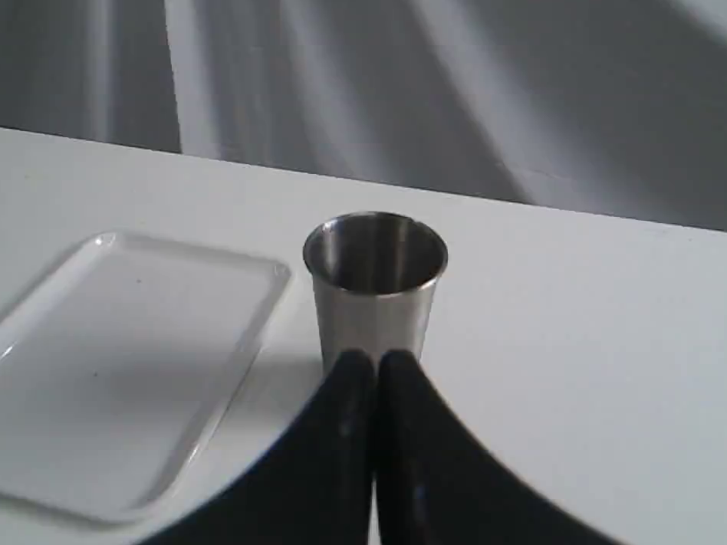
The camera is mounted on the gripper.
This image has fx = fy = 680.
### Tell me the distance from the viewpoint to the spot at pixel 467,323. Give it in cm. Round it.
The spot at pixel 467,323 sits about 56 cm away.

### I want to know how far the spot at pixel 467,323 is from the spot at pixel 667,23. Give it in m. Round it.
Roughly 0.73 m.

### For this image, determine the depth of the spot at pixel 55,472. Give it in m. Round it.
Around 0.43 m.

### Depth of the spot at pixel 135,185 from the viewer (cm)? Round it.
Approximately 70 cm.

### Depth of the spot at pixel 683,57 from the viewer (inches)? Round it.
Maybe 41 in.

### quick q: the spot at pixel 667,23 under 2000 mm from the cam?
yes

